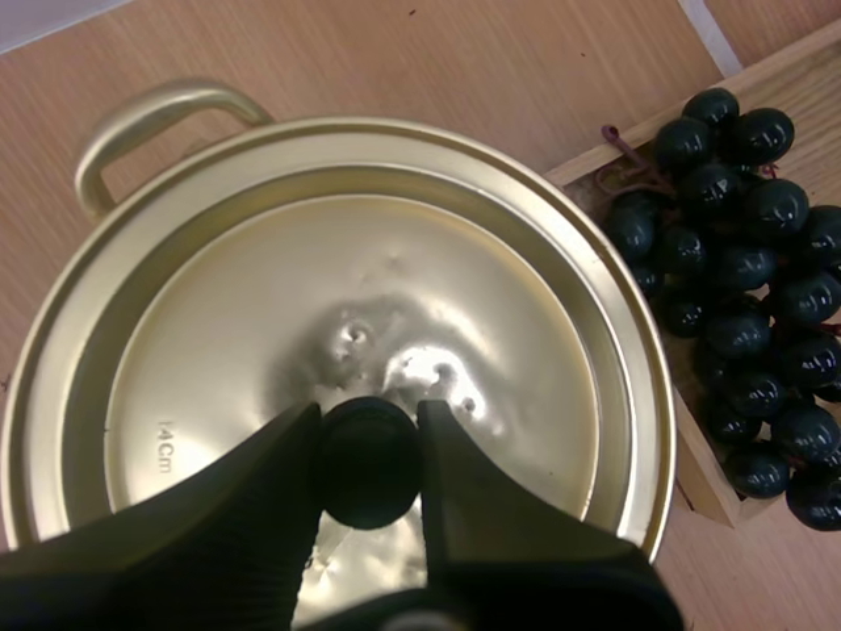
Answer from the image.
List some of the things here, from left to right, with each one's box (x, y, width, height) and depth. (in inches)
gold metal pot: [0, 82, 674, 540], 5.6 in
wooden tray: [545, 21, 296, 506], 9.5 in
dark grape bunch: [603, 88, 238, 443], 7.1 in

